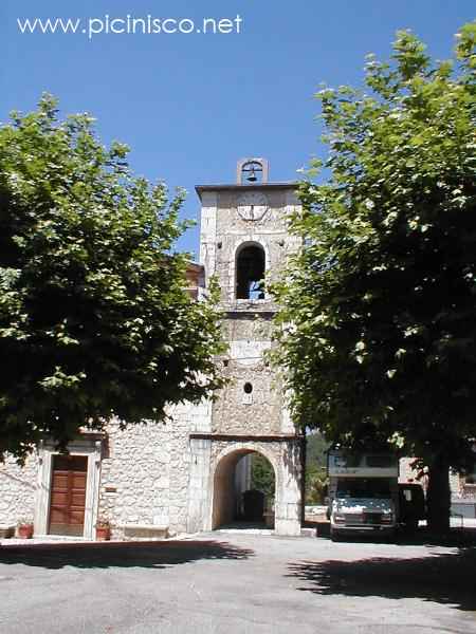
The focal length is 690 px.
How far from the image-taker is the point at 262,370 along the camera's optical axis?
21.7m

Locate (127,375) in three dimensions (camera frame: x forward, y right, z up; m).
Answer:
(12.64, -2.03, -1.08)

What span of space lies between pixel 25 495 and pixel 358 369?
15.6 m

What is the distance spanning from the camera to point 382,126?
32.2 feet

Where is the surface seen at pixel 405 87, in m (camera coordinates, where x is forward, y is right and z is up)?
(10.30, 2.51, 3.45)

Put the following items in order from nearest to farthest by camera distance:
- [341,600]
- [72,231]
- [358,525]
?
[341,600]
[72,231]
[358,525]

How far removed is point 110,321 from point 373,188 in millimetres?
5298

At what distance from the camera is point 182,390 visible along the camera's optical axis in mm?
14000

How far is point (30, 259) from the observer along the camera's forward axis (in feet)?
39.0

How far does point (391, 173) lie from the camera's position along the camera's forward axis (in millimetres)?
9477

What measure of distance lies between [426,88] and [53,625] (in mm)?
8123

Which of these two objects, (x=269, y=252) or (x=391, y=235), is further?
(x=269, y=252)

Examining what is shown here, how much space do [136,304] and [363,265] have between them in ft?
15.4

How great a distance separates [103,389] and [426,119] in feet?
22.8

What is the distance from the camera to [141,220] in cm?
1375

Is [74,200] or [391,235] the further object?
[74,200]

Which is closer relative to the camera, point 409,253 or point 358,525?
point 409,253

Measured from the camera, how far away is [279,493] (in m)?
20.9

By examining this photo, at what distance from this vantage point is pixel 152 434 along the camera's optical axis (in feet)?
70.9

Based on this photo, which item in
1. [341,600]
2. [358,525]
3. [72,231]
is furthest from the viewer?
[358,525]

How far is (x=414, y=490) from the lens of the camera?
2738 centimetres

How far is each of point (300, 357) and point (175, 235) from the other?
484 centimetres

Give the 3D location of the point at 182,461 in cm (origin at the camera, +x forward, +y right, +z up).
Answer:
(2133, -172, -448)
